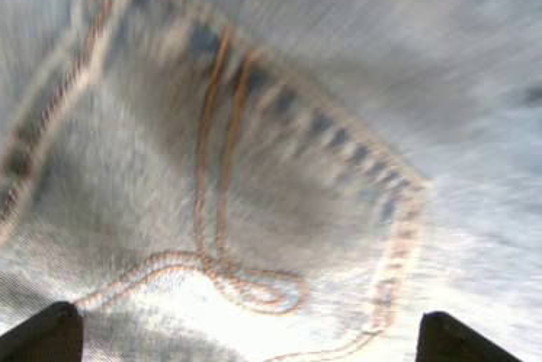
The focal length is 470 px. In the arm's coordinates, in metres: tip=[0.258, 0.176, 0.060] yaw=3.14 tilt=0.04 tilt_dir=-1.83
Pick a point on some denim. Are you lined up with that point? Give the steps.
Denim: pixel (269, 124)
Where the gripper would land: (248, 175)
Error right in the picture ≈ 0.007 m
Error up in the picture ≈ 0.019 m
Picture right, in the arm's axes = (cos(yaw), sin(yaw)) = (cos(3.14), sin(3.14)) = (-1.000, 0.002)
Picture up, in the arm's axes = (-sin(yaw), cos(yaw)) = (-0.002, -1.000)
Move = error right × picture right + error up × picture up = 0.007 × (-1.000, 0.002) + 0.019 × (-0.002, -1.000) = (-0.007, -0.019) m
Target = tip + move = (0.258, 0.176) + (-0.007, -0.019) = (0.251, 0.157) m
Length of the move = √((-0.007)² + (-0.019)²) = 0.02025 m
Lined up (within 0.02 m)? 0.02025 ≥ 0.02, so no
